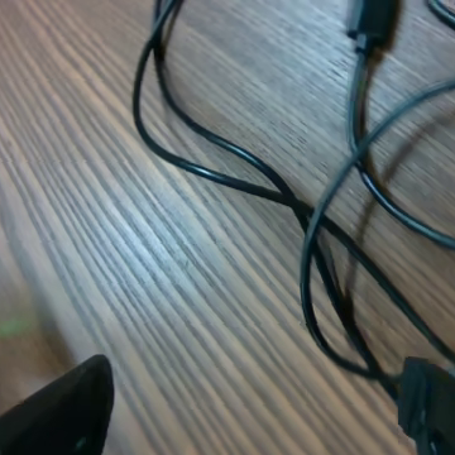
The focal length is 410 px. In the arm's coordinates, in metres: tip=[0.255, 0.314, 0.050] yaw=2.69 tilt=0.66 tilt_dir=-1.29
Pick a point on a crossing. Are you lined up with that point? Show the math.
Crossing: at (311, 228)
Spot straight below the gripper: (339, 329)
Gap right in the picture ≈ -0.006 m
Gap up in the picture ≈ 0.036 m
Picture right, in the arm's axes = (cos(yaw), sin(yaw)) = (cos(2.69), sin(2.69)) = (-0.900, 0.436)
Picture up, in the arm's axes = (-sin(yaw), cos(yaw)) = (-0.436, -0.900)
Move = gap right · picture right + gap up · picture up = -0.006 · (-0.900, 0.436) + 0.036 · (-0.436, -0.900) = (-0.010, -0.035) m
Goal = tip + move = (0.255, 0.314) + (-0.010, -0.035) = (0.245, 0.279) m
Distance to move = √((-0.010)² + (-0.035)²) = 0.036 m
Lined up (within 0.02 m)? 0.036 ≥ 0.02, so no
